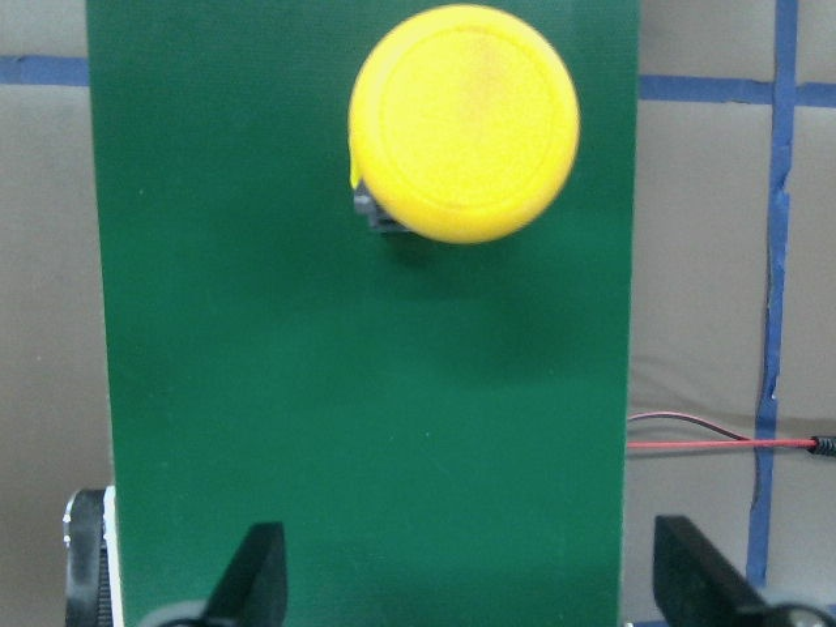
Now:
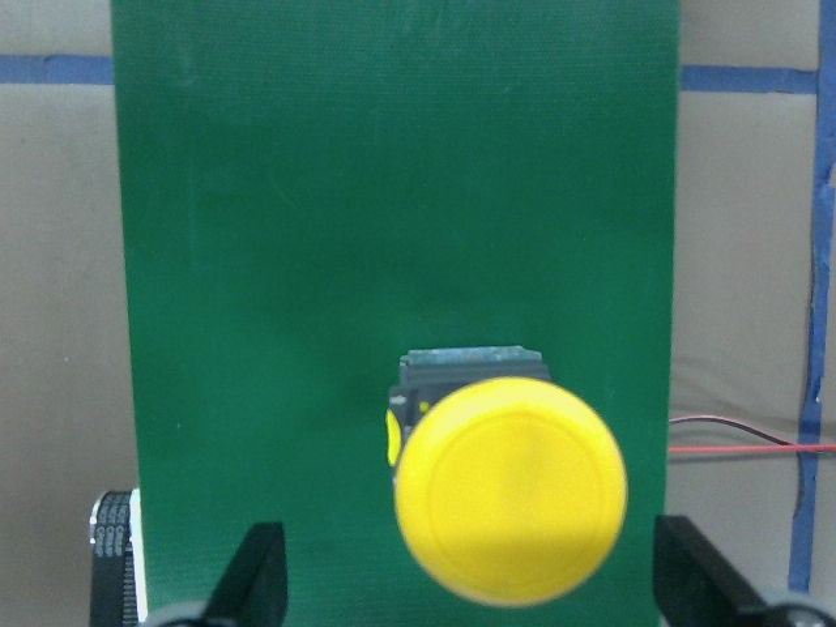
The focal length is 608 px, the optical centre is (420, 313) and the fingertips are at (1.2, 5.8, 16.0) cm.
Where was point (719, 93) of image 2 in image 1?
[680, 102]
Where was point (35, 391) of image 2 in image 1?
[7, 390]
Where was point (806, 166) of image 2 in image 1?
[763, 172]
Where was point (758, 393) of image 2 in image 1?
[716, 391]
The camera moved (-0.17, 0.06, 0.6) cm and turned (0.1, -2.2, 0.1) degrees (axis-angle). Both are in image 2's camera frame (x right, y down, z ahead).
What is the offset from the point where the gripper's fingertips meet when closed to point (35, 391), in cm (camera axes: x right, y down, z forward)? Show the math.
In image 1: (7, 390)
Lens distortion: small
With the camera's turn undone = (7, 390) rotated by (-0.1, 2.2, -0.1) degrees = (40, 390)
Parallax in x = 40 - 35 = 5 px, too small to triangulate
Estimated depth ≈ 23.2 cm
Right of the camera = (x - centre x) · depth / focal length = (35 - 420) · 23.2 / 608 = -14.7 cm
Down from the camera = (y - centre y) · depth / focal length = (391 - 313) · 23.2 / 608 = 3.0 cm
Offset = (right, down, depth) - fingertips = (-14.7, 3.0, 23.2) - (1.2, 5.8, 16.0) = (-15.9, -2.8, 7.2) cm
Between the fingers? no
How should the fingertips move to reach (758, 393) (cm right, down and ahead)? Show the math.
In image 1: (716, 391)
Lens distortion: small
With the camera's turn undone = (716, 391) rotated by (-0.1, 2.2, -0.1) degrees = (746, 393)
Parallax in x = 746 - 758 = -12 px
Pixels from centre = 746 - 420 = 326 px
Depth = (focal length · move right - pixels from centre · move ahead) / parallax = (608 · (-0.17) - 326 · 0.6) / (-12) = (-103.36 - 195.6) / (-12) = -298.96 / (-12) = 24.9 cm
Right of the camera = (x - centre x) · depth / focal length = (758 - 420) · 24.9 / 608 = 13.8 cm
Down from the camera = (y - centre y) · depth / focal length = (393 - 313) · 24.9 / 608 = 3.3 cm
Offset = (right, down, depth) - fingertips = (13.8, 3.3, 24.9) - (1.2, 5.8, 16.0) = (12.6, -2.5, 8.9) cm
Between the fingers? no
